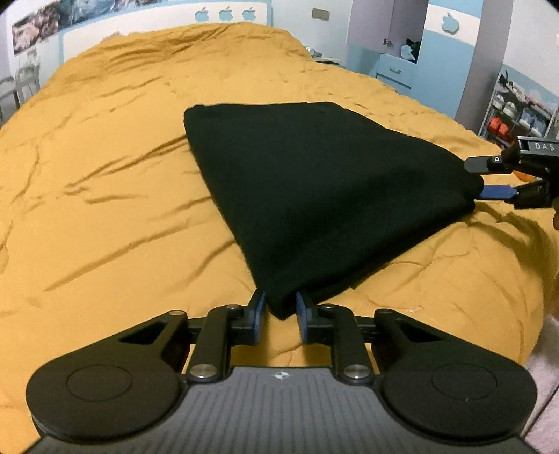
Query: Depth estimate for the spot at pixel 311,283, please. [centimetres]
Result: 15.9
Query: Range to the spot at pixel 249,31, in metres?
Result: 1.317
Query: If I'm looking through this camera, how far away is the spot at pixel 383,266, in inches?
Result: 7.6
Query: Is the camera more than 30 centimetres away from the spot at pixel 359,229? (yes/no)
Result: No
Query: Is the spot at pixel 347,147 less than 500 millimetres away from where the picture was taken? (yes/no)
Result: Yes
